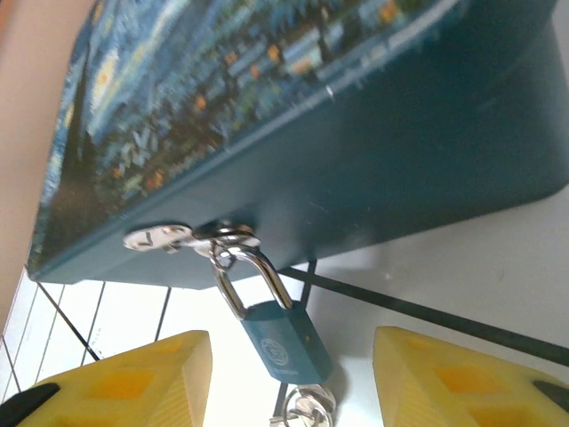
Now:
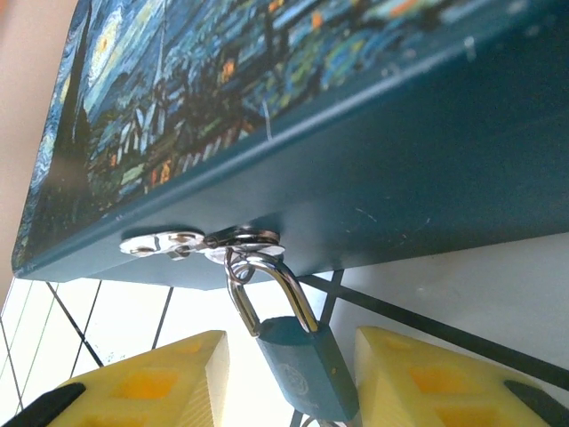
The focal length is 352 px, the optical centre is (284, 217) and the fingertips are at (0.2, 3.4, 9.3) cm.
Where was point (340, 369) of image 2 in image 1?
[313, 337]
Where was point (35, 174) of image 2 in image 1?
[44, 191]
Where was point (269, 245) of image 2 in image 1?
[247, 237]
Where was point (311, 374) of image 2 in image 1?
[289, 344]
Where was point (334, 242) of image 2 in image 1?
[302, 234]
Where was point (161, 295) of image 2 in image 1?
[160, 297]
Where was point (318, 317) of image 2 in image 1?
[295, 299]
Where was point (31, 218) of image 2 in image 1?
[43, 228]
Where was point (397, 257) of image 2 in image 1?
[360, 245]
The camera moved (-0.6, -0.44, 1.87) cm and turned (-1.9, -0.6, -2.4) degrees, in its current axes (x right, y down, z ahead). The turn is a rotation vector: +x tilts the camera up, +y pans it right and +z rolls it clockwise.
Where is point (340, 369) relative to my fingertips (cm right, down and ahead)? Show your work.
Match in image 1: (313, 337)
Lens distortion: small
With the camera's turn undone = (313, 337) rotated by (1.9, 0.6, 2.4) degrees = (312, 325)
Shift in y = 325 - 369 = -44 px
Pixels from centre = 325 - 217 = 108 px
Depth = (focal length * move down - pixels from centre * move ahead) / shift = (352 * (-0.44) - 108 * 1.87) / (-44) = (-154.88 - 201.96) / (-44) = -356.84 / (-44) = 8.1 cm
Right of the camera = (x - centre x) * depth / focal length = (340 - 284) * 8.1 / 352 = 1.3 cm
Down from the camera = (y - centre y) * depth / focal length = (369 - 217) * 8.1 / 352 = 3.5 cm
Offset = (right, down, depth) - fingertips = (1.3, 3.5, 8.1) - (0.2, 3.4, 9.3) = (1.1, 0.1, -1.2) cm
Between the fingers? yes
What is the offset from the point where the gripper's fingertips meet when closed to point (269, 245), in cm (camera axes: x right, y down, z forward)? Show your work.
Match in image 1: (247, 237)
Lens distortion: small
With the camera's turn undone = (247, 237) rotated by (1.9, 0.6, 2.4) degrees = (250, 224)
Shift in y = 224 - 245 = -21 px
Pixels from centre = 224 - 217 = 7 px
Depth = (focal length * move down - pixels from centre * move ahead) / shift = (352 * (-0.44) - 7 * 1.87) / (-21) = (-154.88 - 13.09) / (-21) = -167.97 / (-21) = 8.0 cm
Right of the camera = (x - centre x) * depth / focal length = (269 - 284) * 8.0 / 352 = -0.3 cm
Down from the camera = (y - centre y) * depth / focal length = (245 - 217) * 8.0 / 352 = 0.6 cm
Offset = (right, down, depth) - fingertips = (-0.3, 0.6, 8.0) - (0.2, 3.4, 9.3) = (-0.5, -2.8, -1.3) cm
Between the fingers? no
